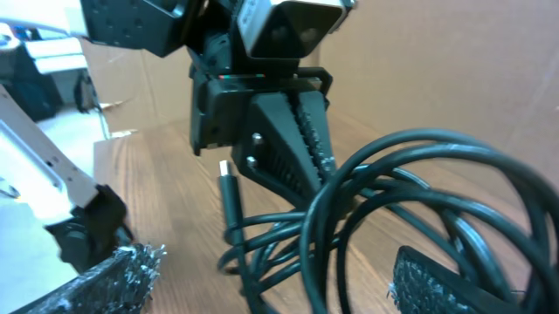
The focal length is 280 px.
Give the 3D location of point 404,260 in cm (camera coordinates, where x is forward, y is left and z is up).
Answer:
(8.7, -4.0, -3.2)

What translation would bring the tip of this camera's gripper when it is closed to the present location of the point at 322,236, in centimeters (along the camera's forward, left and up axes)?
(2.6, -2.0, 0.0)

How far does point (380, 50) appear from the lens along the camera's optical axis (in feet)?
2.729

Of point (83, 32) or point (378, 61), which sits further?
point (378, 61)

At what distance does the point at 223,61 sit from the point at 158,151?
70.4 centimetres

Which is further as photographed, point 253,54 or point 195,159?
point 195,159

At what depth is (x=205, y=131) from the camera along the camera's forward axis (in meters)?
0.183

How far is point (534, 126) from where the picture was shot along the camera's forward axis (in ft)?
1.810

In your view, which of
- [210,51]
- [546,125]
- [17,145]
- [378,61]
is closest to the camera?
[210,51]

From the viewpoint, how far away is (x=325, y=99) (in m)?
0.192

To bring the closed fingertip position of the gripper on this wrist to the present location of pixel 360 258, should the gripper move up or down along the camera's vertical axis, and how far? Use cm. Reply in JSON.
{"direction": "down", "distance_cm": 14.7}

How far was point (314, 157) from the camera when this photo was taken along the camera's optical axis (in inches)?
6.49

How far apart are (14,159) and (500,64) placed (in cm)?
83.0

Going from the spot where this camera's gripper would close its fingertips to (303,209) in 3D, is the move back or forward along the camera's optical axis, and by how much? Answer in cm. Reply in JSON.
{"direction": "forward", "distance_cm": 7.1}

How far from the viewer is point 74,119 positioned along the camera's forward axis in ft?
8.838

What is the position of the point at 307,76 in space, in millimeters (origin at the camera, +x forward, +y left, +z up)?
(205, -22, 57)

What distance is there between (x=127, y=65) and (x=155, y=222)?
0.517 m

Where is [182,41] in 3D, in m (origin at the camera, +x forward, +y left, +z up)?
(0.228, 0.077, 0.092)

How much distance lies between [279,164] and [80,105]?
3.442 metres

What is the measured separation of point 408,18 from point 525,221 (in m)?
0.542

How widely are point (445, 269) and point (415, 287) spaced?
0.43 inches

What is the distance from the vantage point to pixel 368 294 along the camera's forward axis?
442mm

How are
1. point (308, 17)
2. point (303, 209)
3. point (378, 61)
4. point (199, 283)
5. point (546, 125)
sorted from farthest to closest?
point (378, 61)
point (546, 125)
point (199, 283)
point (303, 209)
point (308, 17)

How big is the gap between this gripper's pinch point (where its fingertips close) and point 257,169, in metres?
0.102

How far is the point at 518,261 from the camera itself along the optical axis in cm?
49.1

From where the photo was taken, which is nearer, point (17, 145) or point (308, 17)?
point (308, 17)

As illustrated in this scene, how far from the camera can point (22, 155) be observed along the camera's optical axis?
0.327 metres
